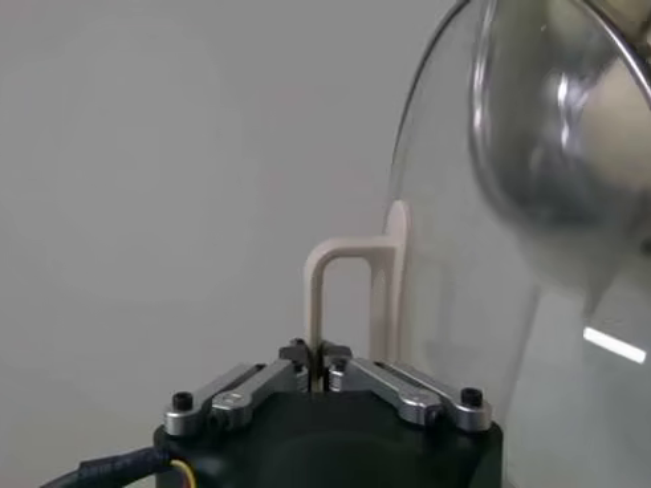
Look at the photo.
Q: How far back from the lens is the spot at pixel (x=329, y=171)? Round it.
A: 56cm
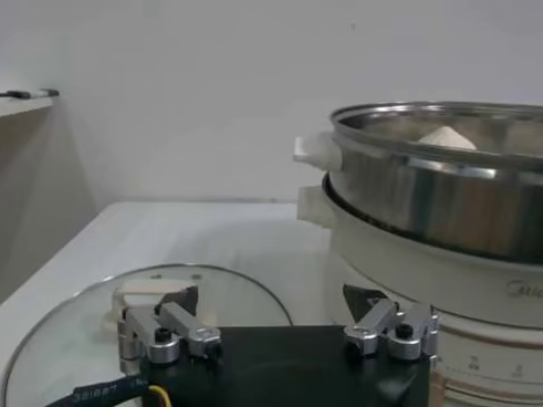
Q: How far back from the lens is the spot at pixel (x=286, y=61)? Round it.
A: 65cm
